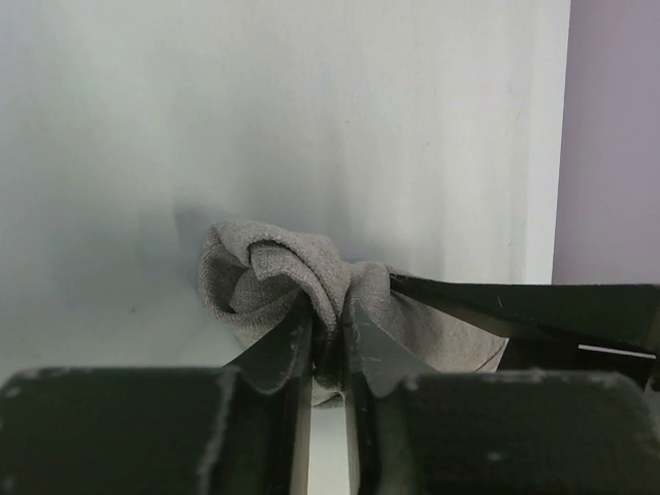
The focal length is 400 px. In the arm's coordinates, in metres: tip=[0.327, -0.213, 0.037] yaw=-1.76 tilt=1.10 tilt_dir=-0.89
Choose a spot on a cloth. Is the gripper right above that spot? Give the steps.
Cloth: pixel (255, 265)
Going straight down, the gripper lands at: (271, 286)
Error right in the image ≈ -0.028 m
Error up in the image ≈ 0.015 m
Image right, in the arm's axes = (cos(yaw), sin(yaw)) = (cos(-1.76), sin(-1.76)) = (-0.188, -0.982)
Image up, in the arm's axes = (-sin(yaw), cos(yaw)) = (0.982, -0.188)
Move = error right × image right + error up × image up = -0.028 × (-0.188, -0.982) + 0.015 × (0.982, -0.188) = (0.020, 0.025) m
New position = tip + move = (0.327, -0.213) + (0.020, 0.025) = (0.347, -0.188) m
Length of the move = √(0.020² + 0.025²) = 0.032 m
Lined up (within 0.02 m)? 0.032 ≥ 0.02, so no
